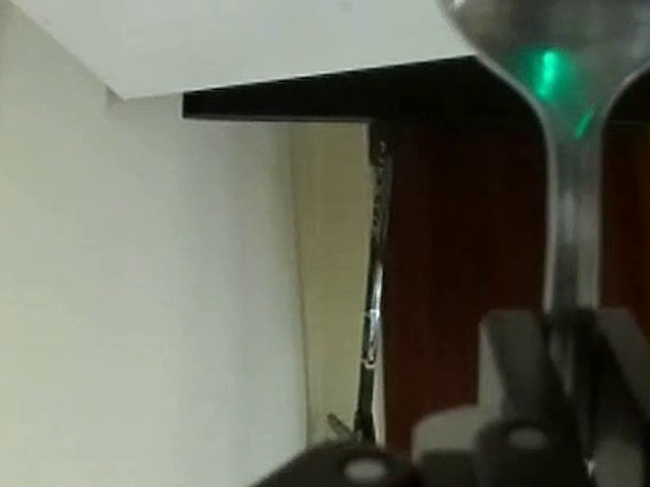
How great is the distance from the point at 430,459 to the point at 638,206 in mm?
1377

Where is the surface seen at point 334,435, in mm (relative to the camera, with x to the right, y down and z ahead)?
(12, 222, 1337)

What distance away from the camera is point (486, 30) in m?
0.170

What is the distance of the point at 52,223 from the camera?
796mm

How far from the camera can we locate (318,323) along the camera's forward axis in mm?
1363

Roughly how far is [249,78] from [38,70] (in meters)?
0.172

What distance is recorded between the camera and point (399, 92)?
40.83 inches

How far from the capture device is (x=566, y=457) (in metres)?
0.122

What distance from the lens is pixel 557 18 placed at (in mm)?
168

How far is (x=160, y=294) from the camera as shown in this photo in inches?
38.06

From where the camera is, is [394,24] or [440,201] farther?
[440,201]

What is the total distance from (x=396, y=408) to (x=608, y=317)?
1308 millimetres

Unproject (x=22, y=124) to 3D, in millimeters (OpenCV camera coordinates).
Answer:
(-198, -79, 769)

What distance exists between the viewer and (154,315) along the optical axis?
948mm

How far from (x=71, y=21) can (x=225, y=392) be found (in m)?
0.533

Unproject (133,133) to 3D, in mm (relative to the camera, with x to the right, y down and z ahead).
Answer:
(-155, -89, 945)

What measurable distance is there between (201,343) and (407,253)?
0.503 meters

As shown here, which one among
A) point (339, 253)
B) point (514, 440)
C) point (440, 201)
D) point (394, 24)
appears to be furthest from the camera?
point (440, 201)

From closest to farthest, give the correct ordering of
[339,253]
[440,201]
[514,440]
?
1. [514,440]
2. [339,253]
3. [440,201]

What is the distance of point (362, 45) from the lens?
666mm

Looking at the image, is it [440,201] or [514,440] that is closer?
[514,440]

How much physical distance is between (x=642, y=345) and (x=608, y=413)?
10mm
